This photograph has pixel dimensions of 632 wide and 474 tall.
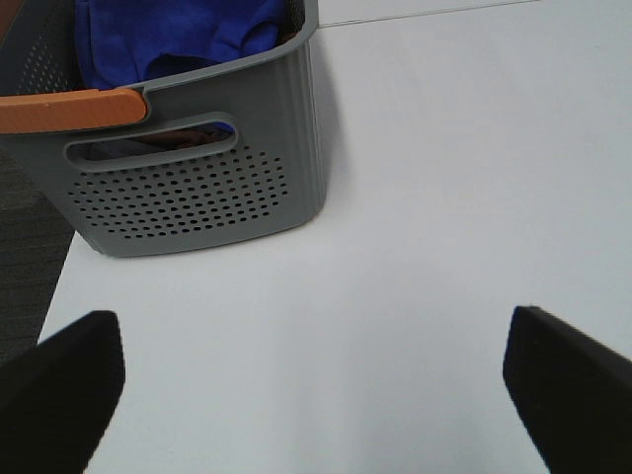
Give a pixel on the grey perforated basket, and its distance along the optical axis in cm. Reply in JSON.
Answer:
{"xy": [198, 188], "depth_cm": 39.0}

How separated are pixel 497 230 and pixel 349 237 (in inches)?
5.25

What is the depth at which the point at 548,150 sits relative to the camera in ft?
1.635

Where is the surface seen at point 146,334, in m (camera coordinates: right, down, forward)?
(-0.141, 0.100, 0.412)

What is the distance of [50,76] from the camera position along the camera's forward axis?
47.8 cm

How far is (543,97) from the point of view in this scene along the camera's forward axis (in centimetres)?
55.1

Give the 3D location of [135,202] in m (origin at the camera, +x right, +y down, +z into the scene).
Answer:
(-0.144, -0.010, 0.395)

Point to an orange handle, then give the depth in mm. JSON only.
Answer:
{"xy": [75, 108], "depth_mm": 307}

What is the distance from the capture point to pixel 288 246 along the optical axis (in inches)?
17.92

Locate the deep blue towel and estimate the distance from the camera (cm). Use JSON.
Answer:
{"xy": [174, 36], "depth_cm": 56.3}

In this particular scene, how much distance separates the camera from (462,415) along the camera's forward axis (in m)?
0.344

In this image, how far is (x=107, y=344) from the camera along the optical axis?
111mm

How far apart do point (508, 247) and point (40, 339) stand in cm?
41.3

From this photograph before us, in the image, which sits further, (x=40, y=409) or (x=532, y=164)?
(x=532, y=164)

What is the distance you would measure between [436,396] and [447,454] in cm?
3.9

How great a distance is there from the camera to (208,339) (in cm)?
40.3

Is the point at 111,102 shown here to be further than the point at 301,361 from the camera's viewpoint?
No

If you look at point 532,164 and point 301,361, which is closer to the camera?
point 301,361

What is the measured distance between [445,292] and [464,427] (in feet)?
0.350

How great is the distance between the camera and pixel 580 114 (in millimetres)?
528
